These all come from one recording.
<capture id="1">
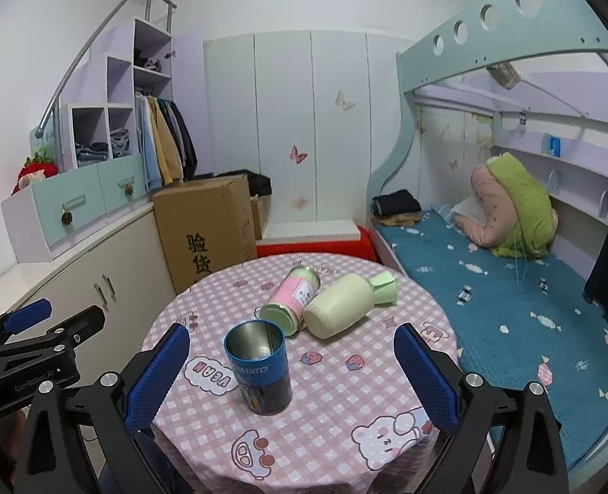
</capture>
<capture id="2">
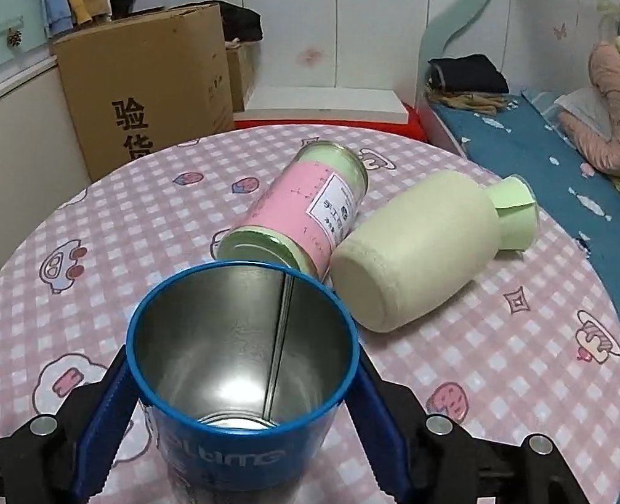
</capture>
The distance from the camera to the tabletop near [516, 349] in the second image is 229 millimetres.
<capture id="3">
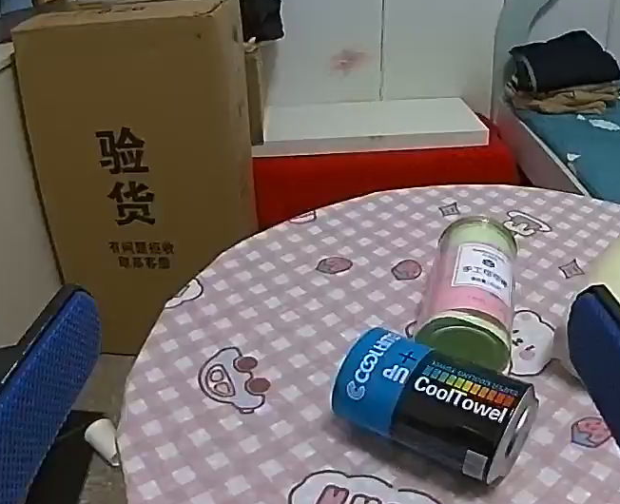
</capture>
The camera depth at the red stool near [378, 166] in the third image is 1514 millimetres.
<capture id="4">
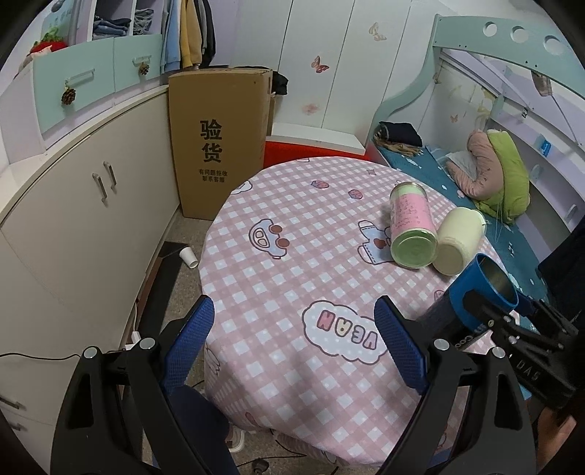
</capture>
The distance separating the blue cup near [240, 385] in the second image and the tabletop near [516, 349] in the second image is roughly 195 millimetres.
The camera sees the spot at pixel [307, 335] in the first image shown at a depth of 412 millimetres.
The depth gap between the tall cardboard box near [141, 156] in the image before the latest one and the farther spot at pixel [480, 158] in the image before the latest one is 379 millimetres.
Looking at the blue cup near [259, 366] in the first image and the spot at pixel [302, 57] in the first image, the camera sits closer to the blue cup near [259, 366] in the first image.
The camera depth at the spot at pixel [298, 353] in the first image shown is 376 millimetres.
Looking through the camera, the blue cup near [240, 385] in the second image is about 138 millimetres away.
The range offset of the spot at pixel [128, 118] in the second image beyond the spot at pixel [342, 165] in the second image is 677 millimetres.
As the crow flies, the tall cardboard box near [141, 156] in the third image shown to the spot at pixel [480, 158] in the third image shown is 890 millimetres.
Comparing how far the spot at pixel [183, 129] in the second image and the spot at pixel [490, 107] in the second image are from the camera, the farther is the spot at pixel [490, 107] in the second image.
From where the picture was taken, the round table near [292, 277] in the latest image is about 249 millimetres away.
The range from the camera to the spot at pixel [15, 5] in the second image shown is 676 millimetres.
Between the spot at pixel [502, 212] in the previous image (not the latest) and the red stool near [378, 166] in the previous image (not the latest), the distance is 935 millimetres.
